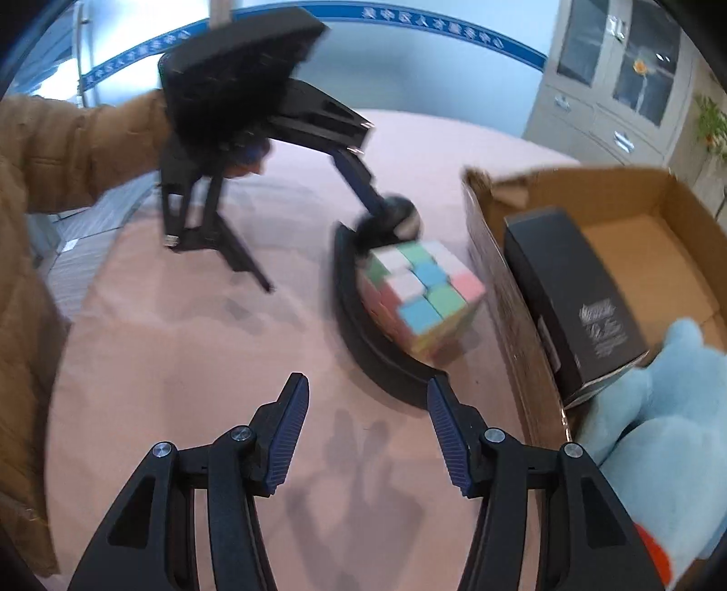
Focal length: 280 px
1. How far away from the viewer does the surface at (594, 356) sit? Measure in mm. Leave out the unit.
112
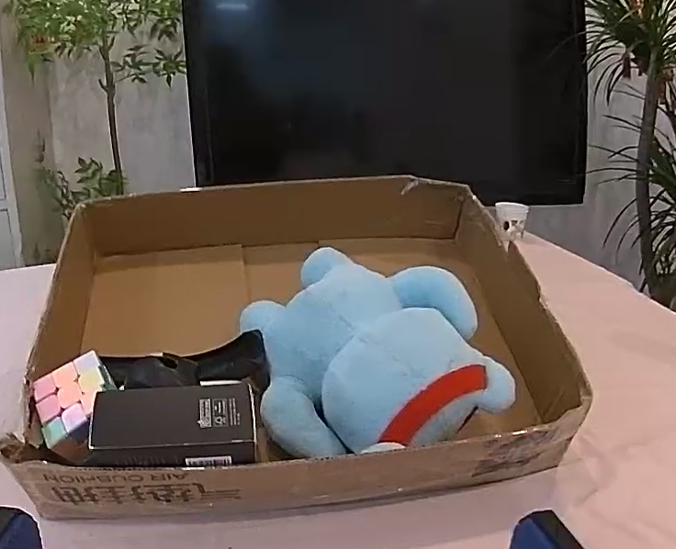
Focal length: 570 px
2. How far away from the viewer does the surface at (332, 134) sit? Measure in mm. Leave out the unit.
1328
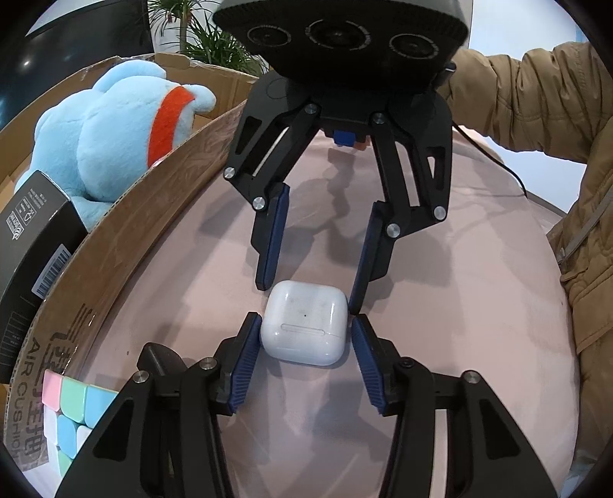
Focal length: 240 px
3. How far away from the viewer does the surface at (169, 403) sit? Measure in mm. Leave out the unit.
57
